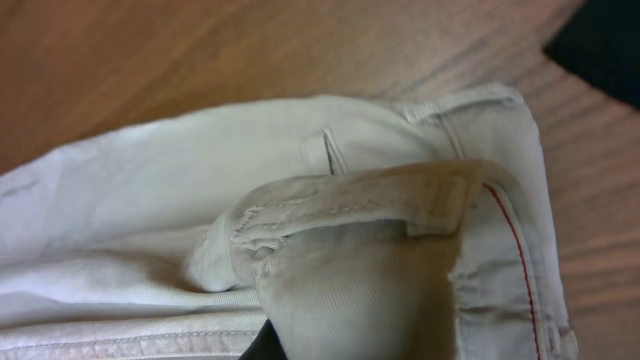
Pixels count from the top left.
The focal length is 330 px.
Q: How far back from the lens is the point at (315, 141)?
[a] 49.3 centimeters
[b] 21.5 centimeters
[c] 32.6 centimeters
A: [b] 21.5 centimeters
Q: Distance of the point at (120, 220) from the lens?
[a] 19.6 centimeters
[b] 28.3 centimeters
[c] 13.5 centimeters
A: [b] 28.3 centimeters
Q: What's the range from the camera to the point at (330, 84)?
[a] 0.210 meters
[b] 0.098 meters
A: [a] 0.210 meters
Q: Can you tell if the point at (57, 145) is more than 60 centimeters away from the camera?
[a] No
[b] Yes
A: [a] No
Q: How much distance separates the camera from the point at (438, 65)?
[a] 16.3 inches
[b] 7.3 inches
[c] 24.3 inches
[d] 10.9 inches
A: [b] 7.3 inches
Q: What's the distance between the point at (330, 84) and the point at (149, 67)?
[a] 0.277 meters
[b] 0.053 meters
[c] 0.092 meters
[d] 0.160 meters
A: [d] 0.160 meters
